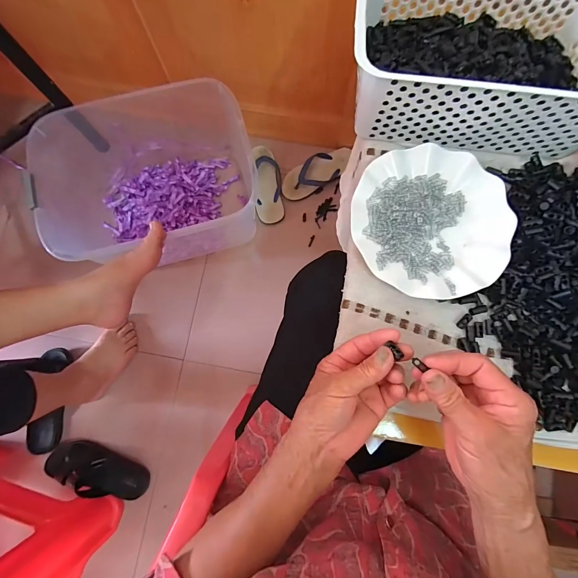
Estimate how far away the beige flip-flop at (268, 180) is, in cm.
91.5
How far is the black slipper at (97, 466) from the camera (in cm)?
77.8
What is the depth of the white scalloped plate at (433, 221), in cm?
37.5
